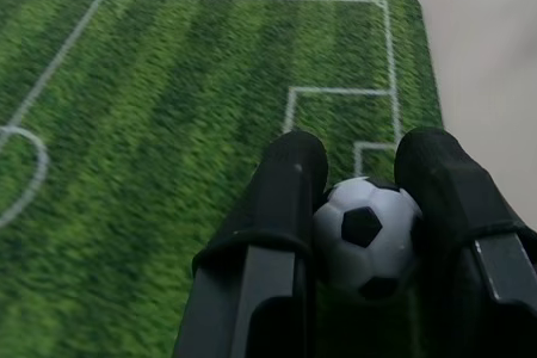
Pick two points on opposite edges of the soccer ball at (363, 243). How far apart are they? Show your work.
Physical size ≈ 2.1 cm
Edge pixels: (358, 300), (370, 178)
Apparent size = sqrt((370 - 358)^2 + (300 - 178)^2) = 123 px
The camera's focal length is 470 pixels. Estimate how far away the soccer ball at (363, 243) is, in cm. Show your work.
Depth = focal length * physical size / apparent size = 470 * 2.1 / 123 = 8.0 cm
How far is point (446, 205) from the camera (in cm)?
7.0
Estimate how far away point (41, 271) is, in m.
0.098
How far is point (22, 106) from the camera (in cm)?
13.2
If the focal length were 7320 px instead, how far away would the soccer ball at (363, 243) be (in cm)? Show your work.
Depth = focal length * physical size / apparent size = 7320 * 2.1 / 123 = 125.0 cm
